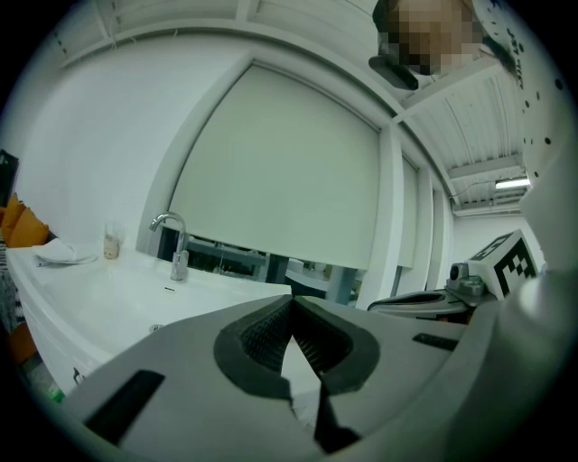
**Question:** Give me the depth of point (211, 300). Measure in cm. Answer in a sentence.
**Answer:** Along the camera's viewing axis, point (211, 300) is 41.5 cm out.

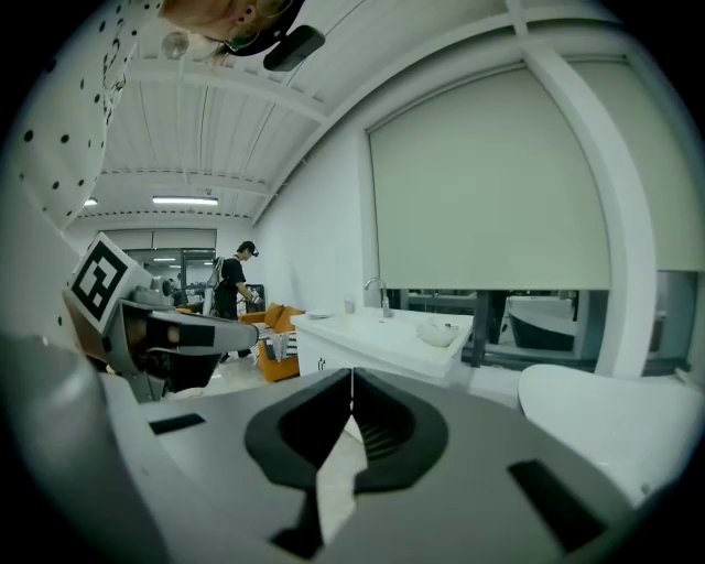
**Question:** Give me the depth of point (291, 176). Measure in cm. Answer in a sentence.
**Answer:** Along the camera's viewing axis, point (291, 176) is 227.9 cm out.

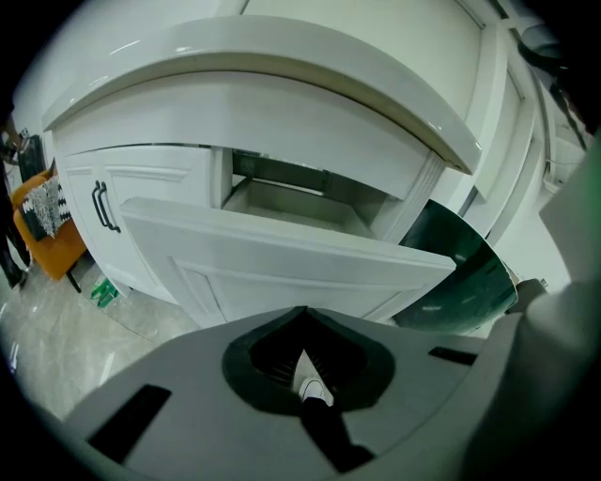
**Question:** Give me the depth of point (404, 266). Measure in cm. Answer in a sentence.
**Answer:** Along the camera's viewing axis, point (404, 266) is 9.9 cm out.

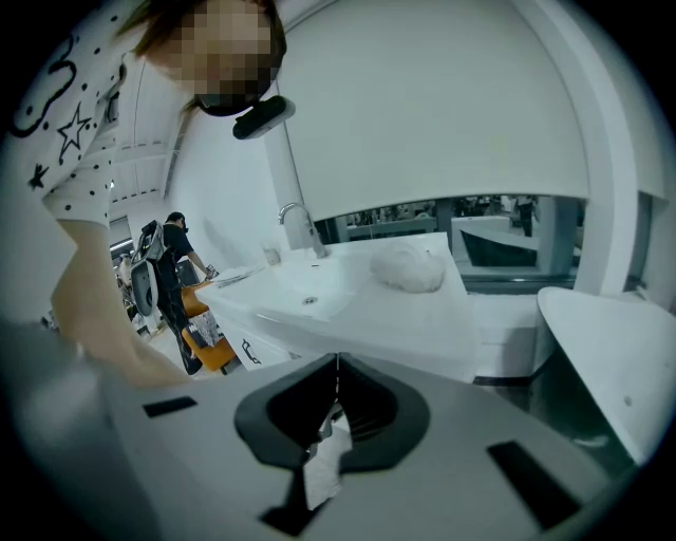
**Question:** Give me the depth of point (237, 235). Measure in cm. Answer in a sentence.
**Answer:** Along the camera's viewing axis, point (237, 235) is 112.4 cm out.

